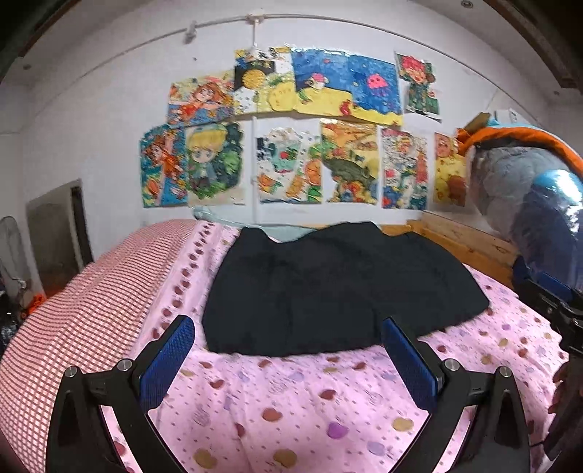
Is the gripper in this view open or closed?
Open, jaws wide apart
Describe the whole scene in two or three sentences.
A dark piece of clothing lies spread across a bed covered in pink, patterned fabric. Colourful cartoon-style pictures cover the white wall behind it, and bulky bags or bundles are piled on the right. Black gripper jaws reach into the view from the bottom and the right side.
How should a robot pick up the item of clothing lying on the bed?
Pinch a loose edge or fold of the fabric gently and lift it slowly, without catching the bedding underneath.
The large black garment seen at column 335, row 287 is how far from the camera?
~32.5 centimeters.
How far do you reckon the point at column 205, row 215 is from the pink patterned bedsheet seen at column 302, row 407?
~73.6 centimeters.
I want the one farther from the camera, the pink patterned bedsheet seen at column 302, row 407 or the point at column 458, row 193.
The point at column 458, row 193.
